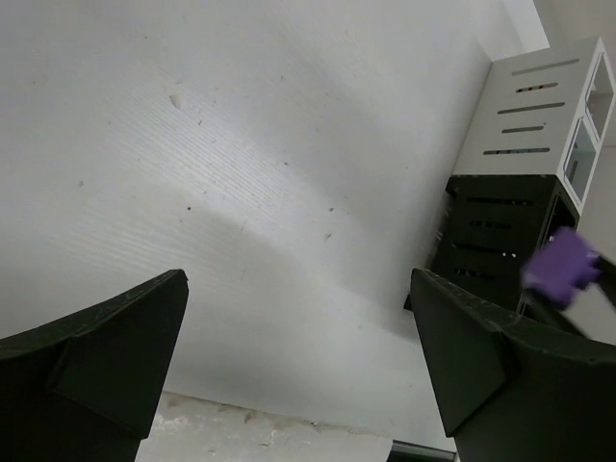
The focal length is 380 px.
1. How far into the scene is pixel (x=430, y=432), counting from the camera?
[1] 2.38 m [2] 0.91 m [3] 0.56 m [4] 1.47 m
3
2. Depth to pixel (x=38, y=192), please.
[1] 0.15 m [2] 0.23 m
2
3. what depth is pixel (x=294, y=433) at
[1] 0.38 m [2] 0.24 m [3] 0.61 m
1
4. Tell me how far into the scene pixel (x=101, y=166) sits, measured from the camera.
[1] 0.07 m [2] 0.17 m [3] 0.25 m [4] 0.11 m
3
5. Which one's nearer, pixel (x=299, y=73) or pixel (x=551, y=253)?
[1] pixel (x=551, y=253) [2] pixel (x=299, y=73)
1
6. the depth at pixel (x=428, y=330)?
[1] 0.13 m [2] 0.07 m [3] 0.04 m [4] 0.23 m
1
